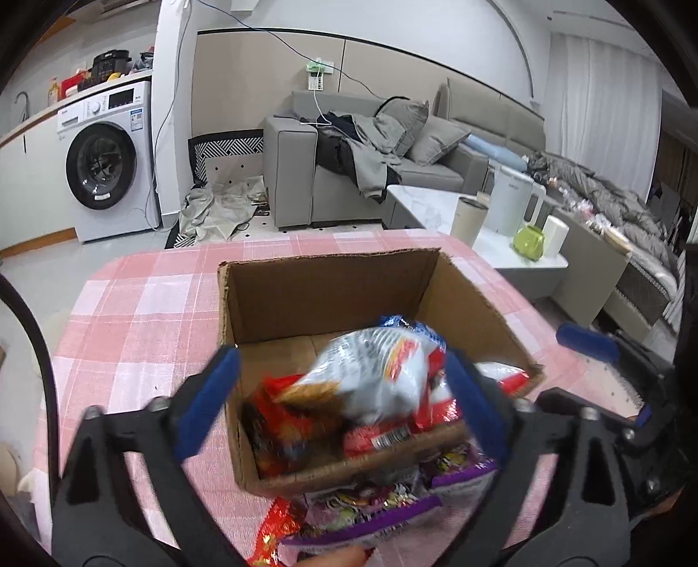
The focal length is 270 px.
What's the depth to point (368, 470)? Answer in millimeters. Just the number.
123

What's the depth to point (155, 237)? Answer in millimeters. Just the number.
1480

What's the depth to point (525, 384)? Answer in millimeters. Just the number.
158

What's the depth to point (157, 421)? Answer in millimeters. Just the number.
55

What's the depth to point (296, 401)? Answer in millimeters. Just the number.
146

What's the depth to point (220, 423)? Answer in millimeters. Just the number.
221

